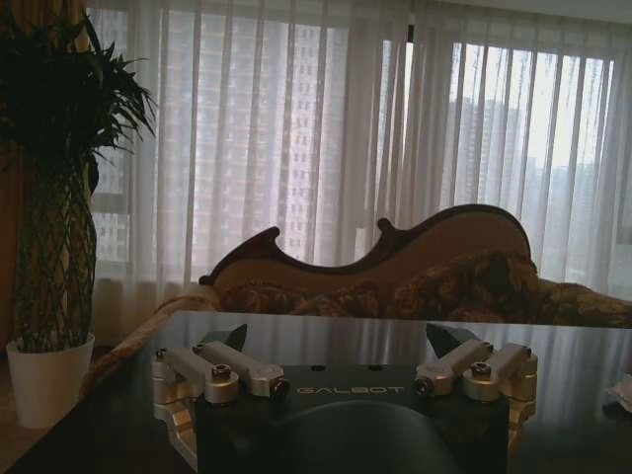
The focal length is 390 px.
If you measured straight from pixel <150, 296> to pixel <311, 19> with a ruler, what would you get? Don't use digits.
Answer: Two hundred two centimetres
Under 600 centimetres from the camera, pixel <150, 296>?
Answer: Yes
Which is farther from the spot the photo was taken from, pixel <505, 131> or pixel <75, 191>?
Answer: Pixel <505, 131>
Tell me how far into the scene pixel <311, 19> sits, measured from the camera. Don't use digits.
Answer: Two hundred forty-two centimetres
